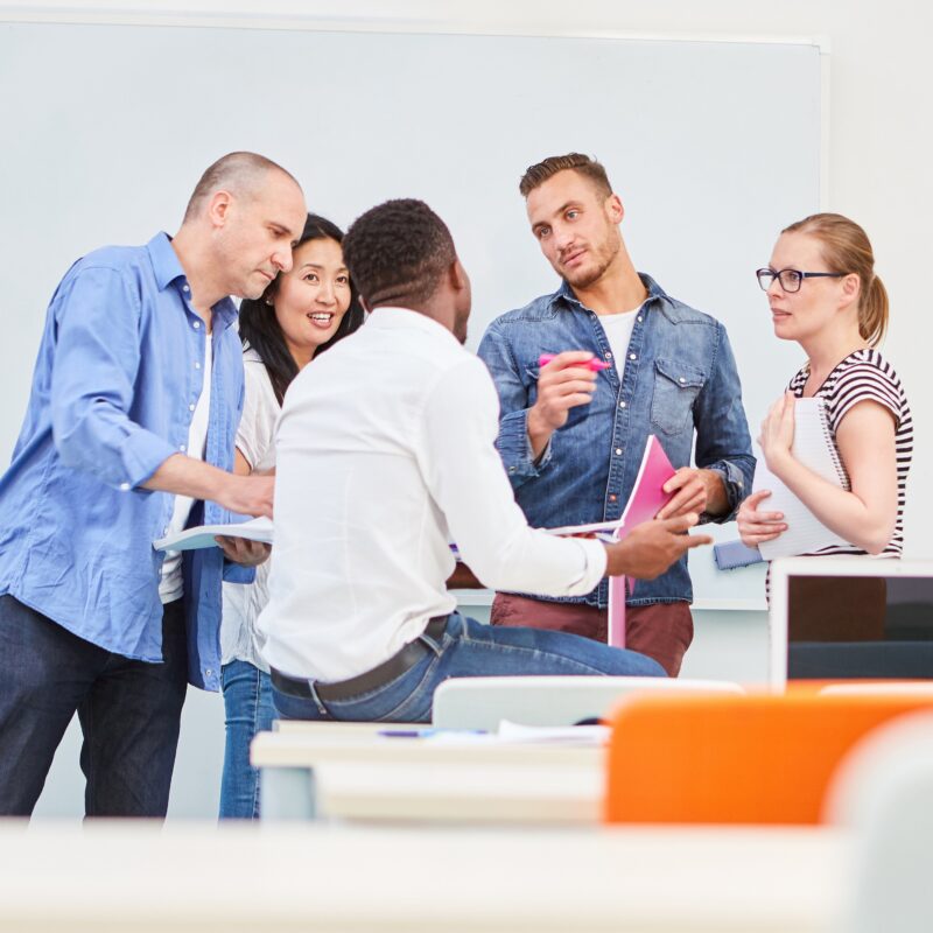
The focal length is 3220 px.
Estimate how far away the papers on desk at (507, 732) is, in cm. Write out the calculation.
Endpoints: (380, 731), (608, 730)
Actual size ≈ 31.0 cm
Apparent size = sqrt((608 - 380)^2 + (731 - 730)^2) = 228 px
Depth = focal length * actual size / apparent size = 3220 * 31.0 / 228 = 437.8 cm
